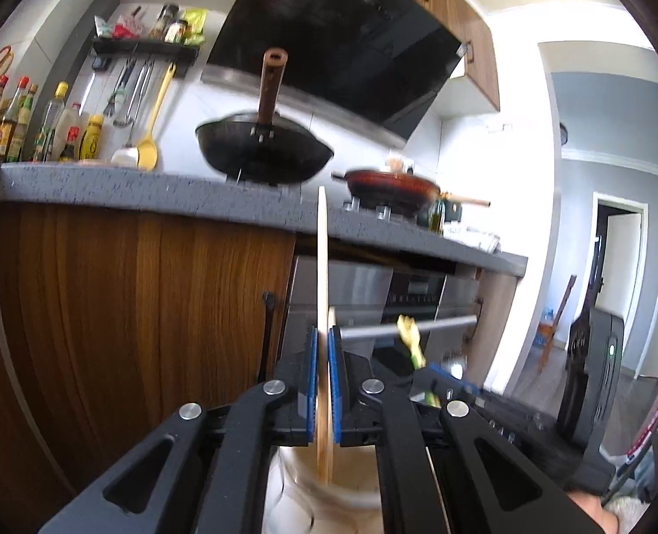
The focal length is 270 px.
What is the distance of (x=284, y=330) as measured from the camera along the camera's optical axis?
401 mm

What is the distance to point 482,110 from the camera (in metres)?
1.052

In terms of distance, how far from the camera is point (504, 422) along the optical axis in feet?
0.344

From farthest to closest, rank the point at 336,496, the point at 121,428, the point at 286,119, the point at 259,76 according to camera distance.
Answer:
the point at 259,76, the point at 286,119, the point at 121,428, the point at 336,496

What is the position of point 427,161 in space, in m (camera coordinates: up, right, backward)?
(0.566, 0.535, -1.302)

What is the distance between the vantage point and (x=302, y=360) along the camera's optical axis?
0.095 m

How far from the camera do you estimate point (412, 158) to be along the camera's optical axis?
4.060 ft

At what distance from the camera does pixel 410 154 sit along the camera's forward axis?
4.027ft

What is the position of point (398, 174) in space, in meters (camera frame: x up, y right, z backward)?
(0.267, 0.201, -0.727)

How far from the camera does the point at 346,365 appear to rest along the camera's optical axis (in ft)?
0.302

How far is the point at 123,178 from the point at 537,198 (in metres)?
1.316

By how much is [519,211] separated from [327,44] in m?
1.026

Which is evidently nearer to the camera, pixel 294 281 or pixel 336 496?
pixel 336 496

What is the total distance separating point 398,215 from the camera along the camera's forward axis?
0.816 metres

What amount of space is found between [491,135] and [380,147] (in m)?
0.602

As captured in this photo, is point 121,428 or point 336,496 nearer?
point 336,496

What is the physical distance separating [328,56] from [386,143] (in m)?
0.488

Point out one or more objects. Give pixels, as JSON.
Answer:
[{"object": "cream ceramic holder", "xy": [354, 503]}, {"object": "thin pale wooden utensil", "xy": [323, 263]}]
